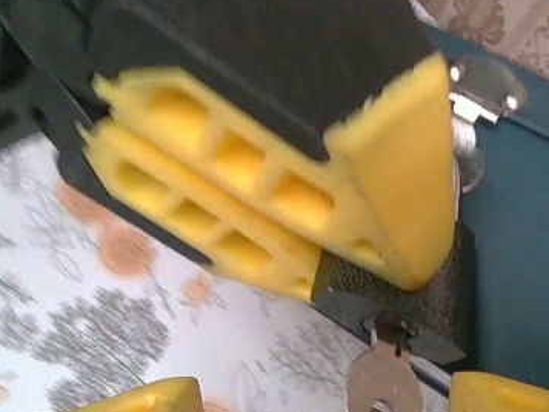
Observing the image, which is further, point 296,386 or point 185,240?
point 296,386

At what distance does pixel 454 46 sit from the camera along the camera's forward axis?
151mm

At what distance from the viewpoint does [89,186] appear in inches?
4.79

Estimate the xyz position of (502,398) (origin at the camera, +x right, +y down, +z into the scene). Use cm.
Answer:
(3.1, 2.6, 8.0)

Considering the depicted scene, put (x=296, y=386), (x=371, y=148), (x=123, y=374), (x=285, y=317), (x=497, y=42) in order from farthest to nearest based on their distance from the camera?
(x=497, y=42), (x=285, y=317), (x=296, y=386), (x=123, y=374), (x=371, y=148)

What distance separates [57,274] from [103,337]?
4.1 cm

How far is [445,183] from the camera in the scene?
0.108 m

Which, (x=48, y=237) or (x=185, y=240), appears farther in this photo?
(x=48, y=237)

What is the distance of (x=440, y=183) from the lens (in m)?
0.107

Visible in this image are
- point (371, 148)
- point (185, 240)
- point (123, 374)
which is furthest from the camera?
point (123, 374)

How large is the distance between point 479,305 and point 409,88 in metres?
0.058

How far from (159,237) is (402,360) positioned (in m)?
0.055

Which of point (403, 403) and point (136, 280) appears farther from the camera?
point (136, 280)

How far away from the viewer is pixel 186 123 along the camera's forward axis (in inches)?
3.88

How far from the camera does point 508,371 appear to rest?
126mm

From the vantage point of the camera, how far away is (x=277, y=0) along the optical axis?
0.092m

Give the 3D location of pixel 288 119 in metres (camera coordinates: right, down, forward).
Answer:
(0.002, -0.012, 0.085)

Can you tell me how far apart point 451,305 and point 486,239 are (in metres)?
0.029

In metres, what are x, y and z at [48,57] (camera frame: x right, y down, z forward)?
(-0.036, -0.024, 0.097)

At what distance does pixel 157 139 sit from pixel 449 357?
0.225 feet

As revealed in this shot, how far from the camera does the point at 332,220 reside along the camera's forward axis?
0.330ft

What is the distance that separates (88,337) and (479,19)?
0.462 m

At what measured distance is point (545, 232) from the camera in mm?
133
